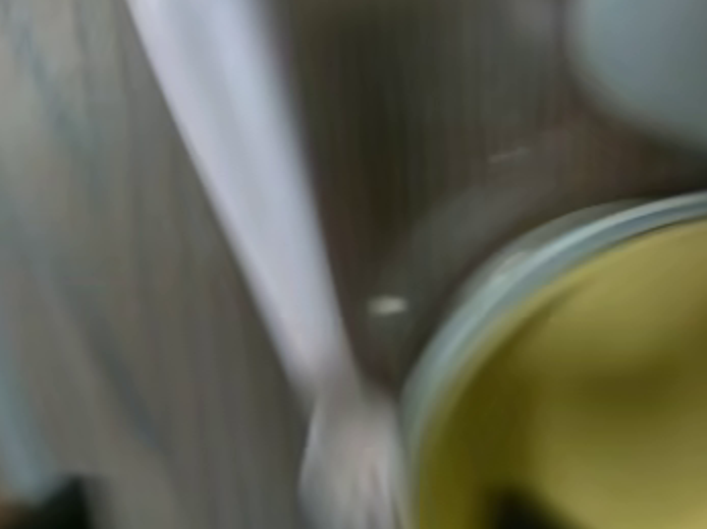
Which one is more in the foreground, pixel [131, 485] or pixel [155, 137]?

Pixel [131, 485] and pixel [155, 137] differ in depth, and the closer of them is pixel [155, 137].

Depth to pixel [245, 342], please. Give it in cm.

The range from the camera to pixel [245, 342] is 18.9 cm.

What's the camera depth reading for pixel [43, 446] (cm)?

Pixel [43, 446] appears at a camera distance of 19.9 cm.

Distance from camera to pixel [363, 369]: does it exceed 8.5 cm?

Yep

I'd like the distance from the camera to pixel [377, 424]. Give it in cm.

The camera sees pixel [377, 424] at a depth of 19.6 cm.

What's the as-the-crow-flies distance from pixel [245, 342] to pixel [377, 424] (cm)?

The estimated distance from pixel [377, 424] to pixel [245, 342] is 4.6 cm.

Give me the depth of pixel [416, 243]. Give it in cm.

From where the picture was taken, pixel [416, 243] is about 18.1 cm away.

